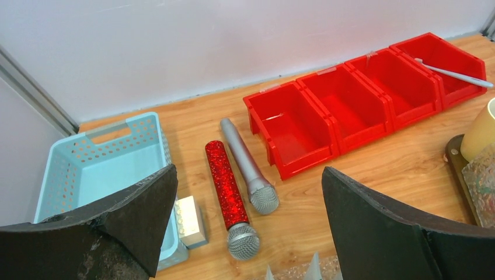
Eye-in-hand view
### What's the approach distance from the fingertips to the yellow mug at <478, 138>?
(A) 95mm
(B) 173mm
B

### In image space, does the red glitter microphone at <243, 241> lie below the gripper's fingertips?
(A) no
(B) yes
B

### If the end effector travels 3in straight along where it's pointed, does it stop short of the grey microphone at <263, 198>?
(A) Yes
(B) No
A

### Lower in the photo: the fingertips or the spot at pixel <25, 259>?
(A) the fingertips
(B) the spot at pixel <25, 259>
B

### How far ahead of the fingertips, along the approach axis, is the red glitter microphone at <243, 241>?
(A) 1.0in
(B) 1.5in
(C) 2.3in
B

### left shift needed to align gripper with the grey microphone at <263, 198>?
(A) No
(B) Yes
A

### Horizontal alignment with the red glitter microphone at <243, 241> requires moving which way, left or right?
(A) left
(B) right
A

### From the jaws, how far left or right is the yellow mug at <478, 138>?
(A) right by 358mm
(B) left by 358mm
A

